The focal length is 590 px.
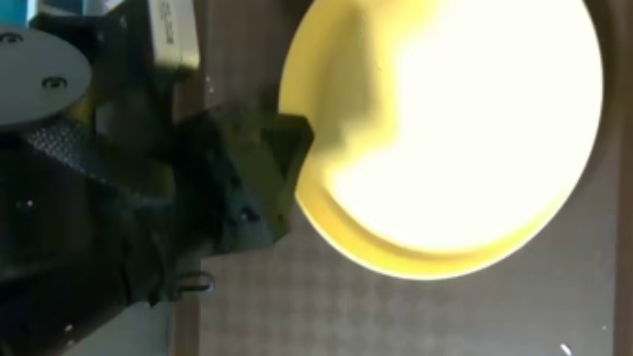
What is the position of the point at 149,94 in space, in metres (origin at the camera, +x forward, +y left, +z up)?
(0.280, 0.074, 0.037)

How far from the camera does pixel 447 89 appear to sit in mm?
318

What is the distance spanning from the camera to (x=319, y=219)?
0.346m

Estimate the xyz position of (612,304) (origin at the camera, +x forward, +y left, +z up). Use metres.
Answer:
(0.261, -0.142, -0.060)

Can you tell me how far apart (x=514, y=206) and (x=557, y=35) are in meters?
0.088

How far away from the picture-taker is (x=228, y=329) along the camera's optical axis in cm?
40.2

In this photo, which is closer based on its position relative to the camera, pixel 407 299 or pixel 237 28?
pixel 407 299

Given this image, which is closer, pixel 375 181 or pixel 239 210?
pixel 239 210

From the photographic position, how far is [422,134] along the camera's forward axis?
325 mm

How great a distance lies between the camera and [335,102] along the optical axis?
1.175ft

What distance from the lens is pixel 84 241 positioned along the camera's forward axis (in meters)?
0.209

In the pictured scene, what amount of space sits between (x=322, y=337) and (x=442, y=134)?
0.470 ft

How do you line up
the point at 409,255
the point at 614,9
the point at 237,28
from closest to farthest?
the point at 614,9 < the point at 409,255 < the point at 237,28

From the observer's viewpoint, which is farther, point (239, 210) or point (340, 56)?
point (340, 56)

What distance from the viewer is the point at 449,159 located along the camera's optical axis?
0.314 metres

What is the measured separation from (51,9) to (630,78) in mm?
328

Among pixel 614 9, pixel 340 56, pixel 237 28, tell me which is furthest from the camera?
pixel 237 28

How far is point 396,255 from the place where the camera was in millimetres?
327

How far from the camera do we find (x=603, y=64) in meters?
0.272

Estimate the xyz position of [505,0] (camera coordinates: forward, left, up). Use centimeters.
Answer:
(30.2, -9.9, 9.3)

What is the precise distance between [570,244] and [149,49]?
0.218 meters

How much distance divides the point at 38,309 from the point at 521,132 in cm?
22.6

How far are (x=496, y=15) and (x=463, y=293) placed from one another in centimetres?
14.9
